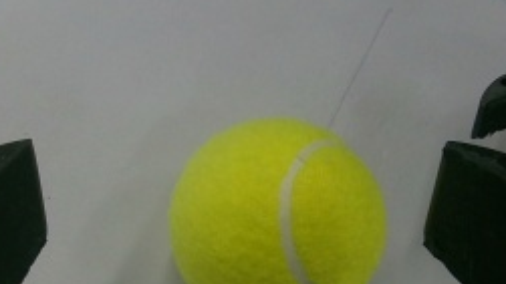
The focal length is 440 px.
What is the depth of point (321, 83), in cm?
21.5
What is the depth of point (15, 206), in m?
0.085
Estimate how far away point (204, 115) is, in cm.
19.5
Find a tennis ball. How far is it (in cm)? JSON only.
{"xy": [277, 212], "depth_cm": 10.9}
